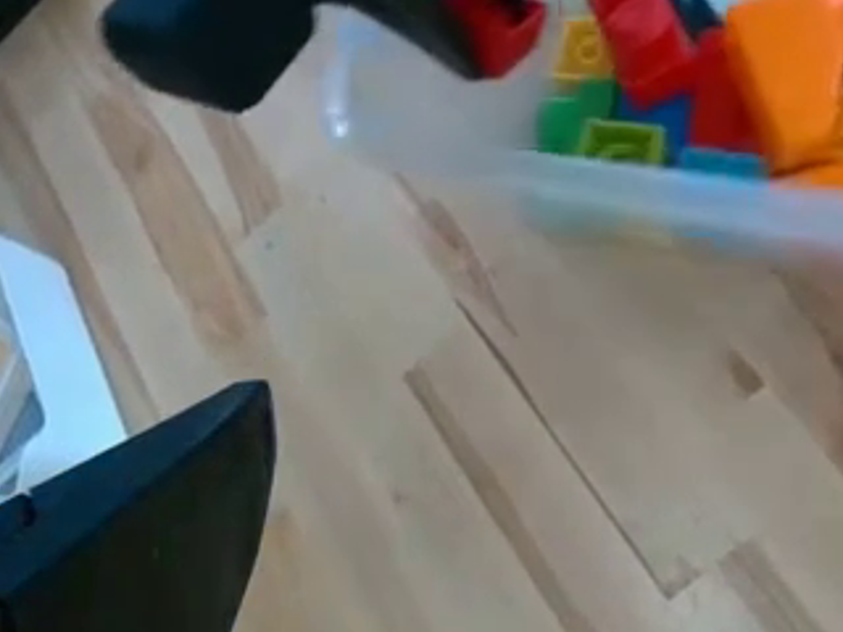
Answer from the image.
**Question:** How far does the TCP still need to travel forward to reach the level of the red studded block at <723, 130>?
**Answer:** 9.9in.

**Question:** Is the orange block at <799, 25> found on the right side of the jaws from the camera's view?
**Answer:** yes

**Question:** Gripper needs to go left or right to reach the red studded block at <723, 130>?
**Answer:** I'd say right.

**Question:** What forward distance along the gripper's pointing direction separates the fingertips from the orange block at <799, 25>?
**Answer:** Approximately 9.5in.

